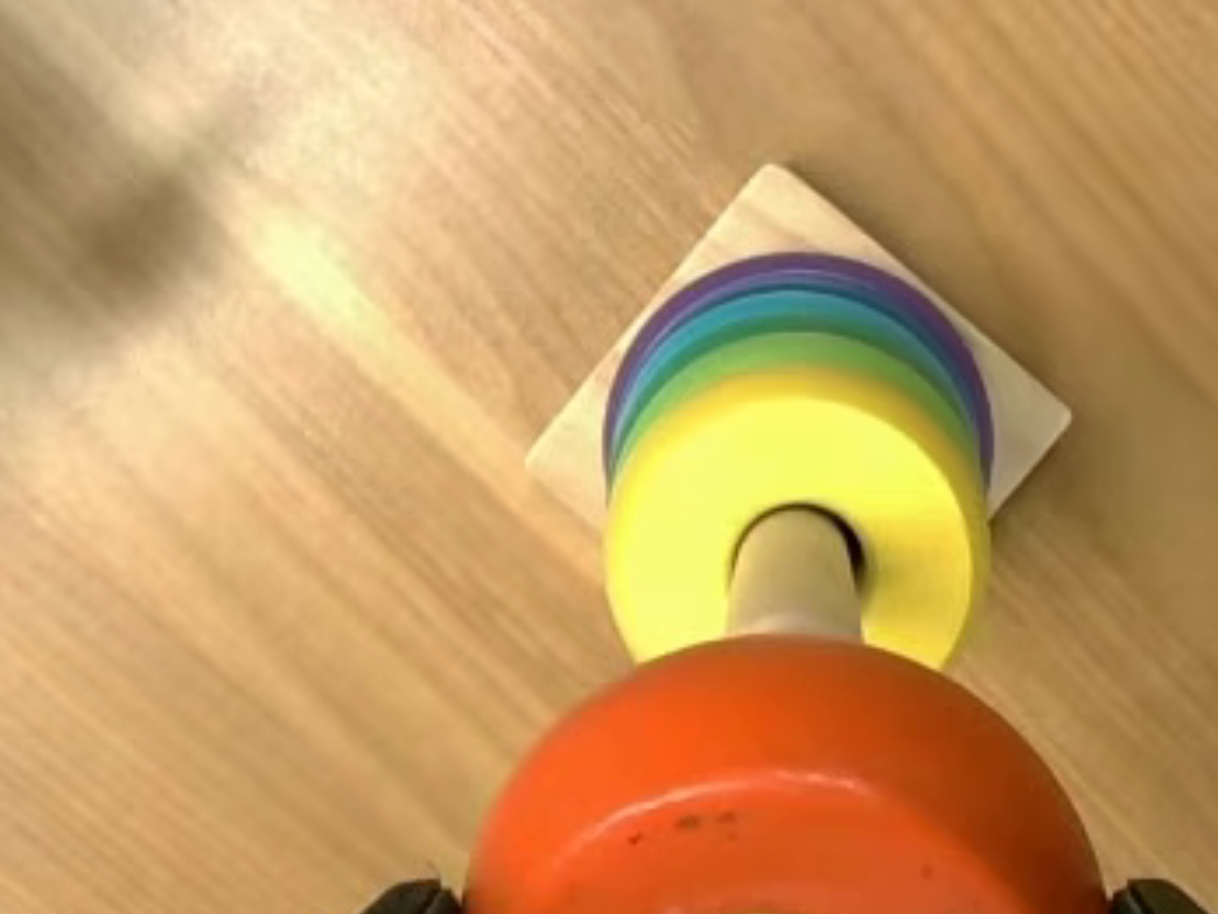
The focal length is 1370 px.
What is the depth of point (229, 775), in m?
0.318
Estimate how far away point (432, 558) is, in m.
0.309
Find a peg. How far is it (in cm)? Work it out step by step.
Location: (796, 583)
Endpoints: (732, 568), (858, 576)
Size in the image = √((858 − 732)² + (576 − 568)²) = 126 px
Real size ≈ 1.4 cm
Depth = focal length × real size ÷ size in the image = 1370 × 1.4 ÷ 126 = 15.2 cm
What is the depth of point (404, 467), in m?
0.306
